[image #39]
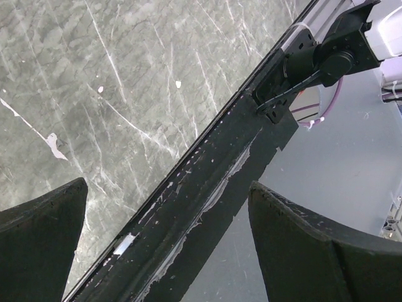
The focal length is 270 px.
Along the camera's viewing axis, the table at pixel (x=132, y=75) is 13.1 in out.
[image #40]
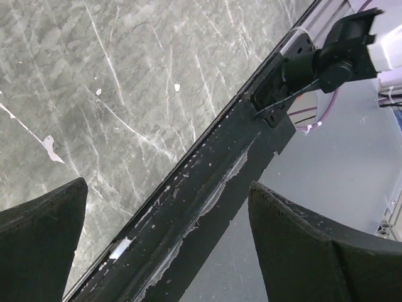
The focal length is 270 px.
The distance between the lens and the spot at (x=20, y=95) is 10.2 in.
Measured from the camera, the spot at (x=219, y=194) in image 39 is 15.6 in away.
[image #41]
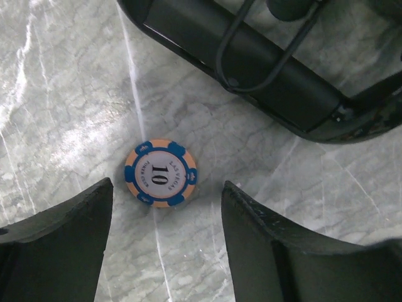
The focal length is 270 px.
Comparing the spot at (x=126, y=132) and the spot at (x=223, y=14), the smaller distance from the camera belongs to the spot at (x=223, y=14).
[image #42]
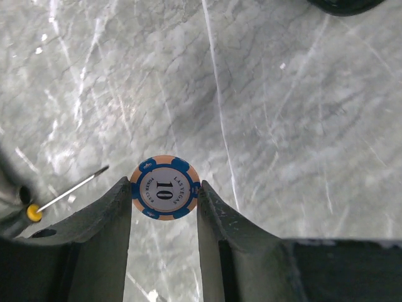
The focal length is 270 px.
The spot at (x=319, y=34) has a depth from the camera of 7.8 in.
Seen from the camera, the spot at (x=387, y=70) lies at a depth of 8.2 in.
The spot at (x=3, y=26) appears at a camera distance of 7.2 in.
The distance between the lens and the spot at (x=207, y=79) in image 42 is 8.0 in.
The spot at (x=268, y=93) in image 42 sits 8.2 in from the camera.
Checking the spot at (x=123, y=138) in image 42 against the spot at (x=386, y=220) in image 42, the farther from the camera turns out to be the spot at (x=386, y=220) in image 42.
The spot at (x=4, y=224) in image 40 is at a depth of 3.1 in.
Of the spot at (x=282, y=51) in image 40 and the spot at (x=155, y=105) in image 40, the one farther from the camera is the spot at (x=282, y=51) in image 40.
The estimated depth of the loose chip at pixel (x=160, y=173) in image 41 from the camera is 5.9 in.
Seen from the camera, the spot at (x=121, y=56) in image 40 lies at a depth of 12.7 in.
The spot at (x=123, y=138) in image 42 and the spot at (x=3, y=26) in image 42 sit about 4.6 in from each other.
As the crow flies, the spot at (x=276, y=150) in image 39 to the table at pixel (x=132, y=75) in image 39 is 10.5 in.
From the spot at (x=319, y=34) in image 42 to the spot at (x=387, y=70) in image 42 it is 2.3 in.
